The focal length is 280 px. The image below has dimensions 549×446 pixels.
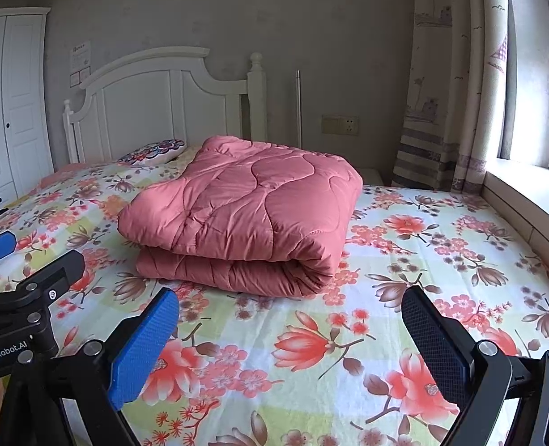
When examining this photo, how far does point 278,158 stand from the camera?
1.244ft

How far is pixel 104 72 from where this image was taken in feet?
4.36

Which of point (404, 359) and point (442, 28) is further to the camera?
point (442, 28)

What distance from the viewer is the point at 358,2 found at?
3.066 feet

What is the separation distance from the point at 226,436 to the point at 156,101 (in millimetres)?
1588

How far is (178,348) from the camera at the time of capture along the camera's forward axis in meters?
0.24

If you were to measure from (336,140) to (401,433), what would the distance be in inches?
49.53

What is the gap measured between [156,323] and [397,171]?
1.05m

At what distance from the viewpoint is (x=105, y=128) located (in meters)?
1.51

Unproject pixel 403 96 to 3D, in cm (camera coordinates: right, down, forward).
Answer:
(59.4, -58.8, 108.8)

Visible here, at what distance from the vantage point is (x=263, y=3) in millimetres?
1036

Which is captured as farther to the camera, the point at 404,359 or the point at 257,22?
the point at 257,22

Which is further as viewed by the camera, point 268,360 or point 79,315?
point 79,315

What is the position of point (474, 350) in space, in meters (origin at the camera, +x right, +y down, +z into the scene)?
(0.060, 0.040, 0.061)

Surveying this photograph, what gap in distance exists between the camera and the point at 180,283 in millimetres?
336

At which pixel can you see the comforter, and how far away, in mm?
(243,214), 266 mm

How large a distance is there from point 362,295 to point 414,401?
5.68 inches

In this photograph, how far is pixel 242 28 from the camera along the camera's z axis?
3.674 feet
